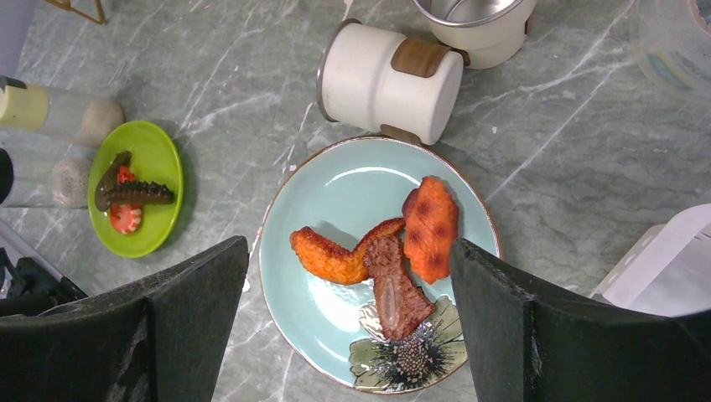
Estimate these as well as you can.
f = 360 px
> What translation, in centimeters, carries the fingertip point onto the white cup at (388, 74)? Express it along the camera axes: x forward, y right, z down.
(8.6, 2.3, -9.9)
